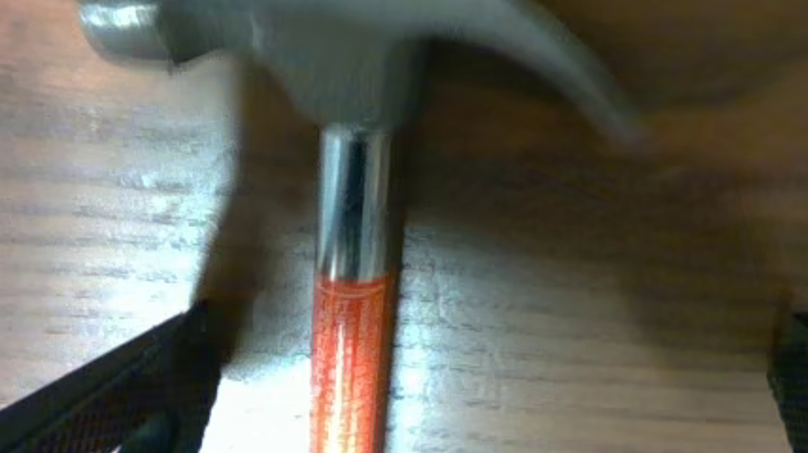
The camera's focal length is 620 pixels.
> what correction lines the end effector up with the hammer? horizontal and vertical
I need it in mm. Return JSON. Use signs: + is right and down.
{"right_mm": -19, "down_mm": -55}
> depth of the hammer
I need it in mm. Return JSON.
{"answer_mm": 75}
